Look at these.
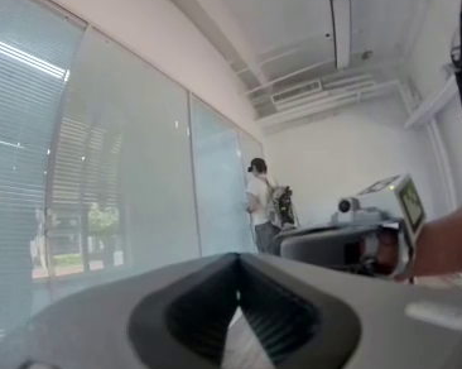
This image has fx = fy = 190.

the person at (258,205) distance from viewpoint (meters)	1.92
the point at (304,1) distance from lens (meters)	1.60
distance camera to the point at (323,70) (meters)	2.74
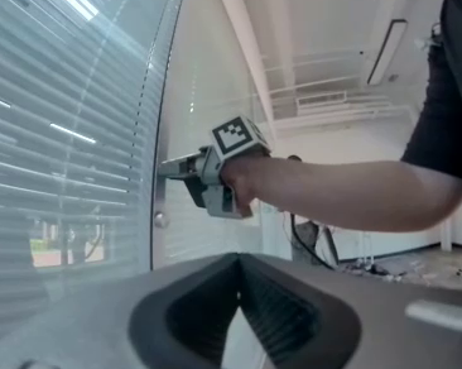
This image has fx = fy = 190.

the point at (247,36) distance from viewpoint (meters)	1.53
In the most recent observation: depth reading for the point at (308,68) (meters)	2.63
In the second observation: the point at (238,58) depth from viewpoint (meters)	1.13
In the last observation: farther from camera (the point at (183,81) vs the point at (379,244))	point at (379,244)
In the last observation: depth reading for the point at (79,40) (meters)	0.20
